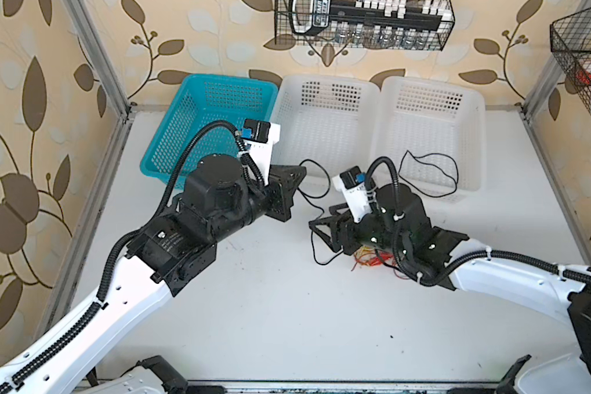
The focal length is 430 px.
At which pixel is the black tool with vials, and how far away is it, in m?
(379, 18), 0.838 m
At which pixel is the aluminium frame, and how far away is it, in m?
(87, 20), 1.028 m
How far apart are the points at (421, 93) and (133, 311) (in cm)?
93.0
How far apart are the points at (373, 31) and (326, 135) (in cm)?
35.7
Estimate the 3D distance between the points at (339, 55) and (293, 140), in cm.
25.5
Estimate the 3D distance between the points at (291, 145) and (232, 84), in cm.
23.6
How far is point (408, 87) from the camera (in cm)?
114.9
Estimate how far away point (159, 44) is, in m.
1.10
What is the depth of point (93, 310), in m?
0.44
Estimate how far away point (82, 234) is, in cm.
103.3
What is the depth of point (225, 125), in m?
0.61
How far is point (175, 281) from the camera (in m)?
0.49
